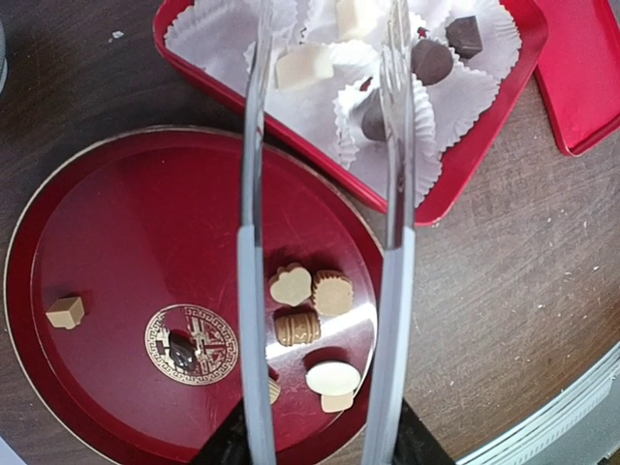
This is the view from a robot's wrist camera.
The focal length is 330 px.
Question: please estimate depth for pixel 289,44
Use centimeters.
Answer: roughly 16.1 centimeters

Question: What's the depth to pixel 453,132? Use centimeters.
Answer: roughly 19.2 centimeters

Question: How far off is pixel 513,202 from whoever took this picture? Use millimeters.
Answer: roughly 241 millimeters

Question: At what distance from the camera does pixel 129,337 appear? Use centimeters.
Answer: roughly 21.0 centimeters

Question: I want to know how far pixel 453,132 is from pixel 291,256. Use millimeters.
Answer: roughly 135 millimeters

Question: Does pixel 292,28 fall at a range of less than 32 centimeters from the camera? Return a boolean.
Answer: true

